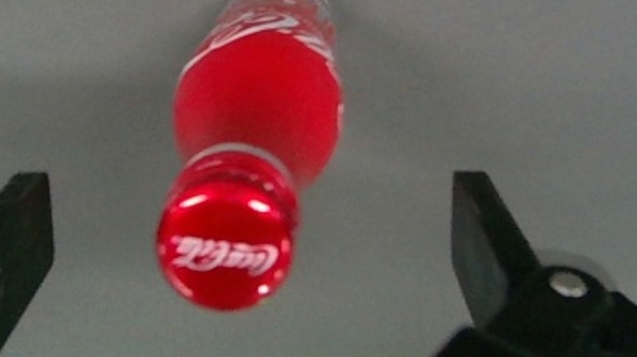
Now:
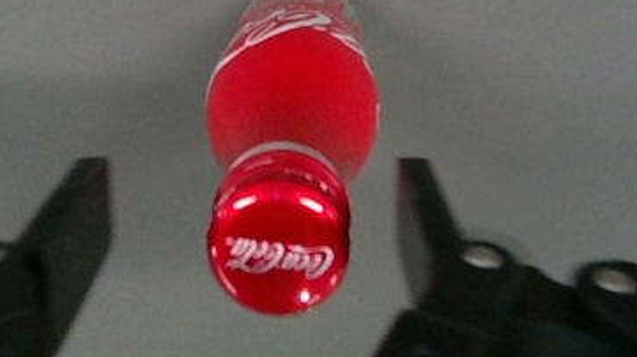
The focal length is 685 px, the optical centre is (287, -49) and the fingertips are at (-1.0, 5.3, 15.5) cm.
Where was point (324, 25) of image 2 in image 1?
[290, 28]
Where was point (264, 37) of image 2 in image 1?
[228, 40]
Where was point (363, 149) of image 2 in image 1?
[324, 149]
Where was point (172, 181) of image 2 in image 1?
[155, 179]
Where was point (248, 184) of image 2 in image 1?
[195, 184]
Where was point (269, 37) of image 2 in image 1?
[233, 40]
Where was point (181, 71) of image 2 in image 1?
[161, 71]
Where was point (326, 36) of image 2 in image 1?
[289, 38]
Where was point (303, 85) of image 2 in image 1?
[262, 87]
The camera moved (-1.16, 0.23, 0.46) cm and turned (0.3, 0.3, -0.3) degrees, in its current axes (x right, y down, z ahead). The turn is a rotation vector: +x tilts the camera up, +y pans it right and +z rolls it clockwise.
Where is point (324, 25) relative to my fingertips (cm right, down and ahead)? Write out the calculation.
Match in image 1: (290, 28)
Lens distortion: small
Without the rotation = (290, 28) rotated by (-0.3, -0.3, 0.3) degrees = (286, 32)
Parallax in x = 286 - 324 = -38 px
Pixels from centre = 286 - 287 = -1 px
Depth = (focal length * move right - pixels from centre * move ahead) / parallax = (685 * (-1.16) - (-1) * 0.46) / (-38) = (-794.6 - (-0.46)) / (-38) = -794.14 / (-38) = 20.9 cm
Right of the camera = (x - centre x) * depth / focal length = (324 - 287) * 20.9 / 685 = 1.1 cm
Down from the camera = (y - centre y) * depth / focal length = (25 - (-49)) * 20.9 / 685 = 2.3 cm
Offset = (right, down, depth) - fingertips = (1.1, 2.3, 20.9) - (-1.0, 5.3, 15.5) = (2.1, -3.0, 5.4) cm
Is that point where the fingertips would close? no
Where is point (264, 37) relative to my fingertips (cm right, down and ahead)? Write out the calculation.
Match in image 1: (228, 40)
Lens distortion: small
Without the rotation = (228, 40) rotated by (-0.3, -0.3, 0.3) degrees = (224, 43)
Parallax in x = 224 - 264 = -40 px
Pixels from centre = 224 - 287 = -63 px
Depth = (focal length * move right - pixels from centre * move ahead) / parallax = (685 * (-1.16) - (-63) * 0.46) / (-40) = (-794.6 - (-28.98)) / (-40) = -765.62 / (-40) = 19.1 cm
Right of the camera = (x - centre x) * depth / focal length = (264 - 287) * 19.1 / 685 = -0.6 cm
Down from the camera = (y - centre y) * depth / focal length = (37 - (-49)) * 19.1 / 685 = 2.4 cm
Offset = (right, down, depth) - fingertips = (-0.6, 2.4, 19.1) - (-1.0, 5.3, 15.5) = (0.4, -2.9, 3.6) cm
Is that point where the fingertips would close? no
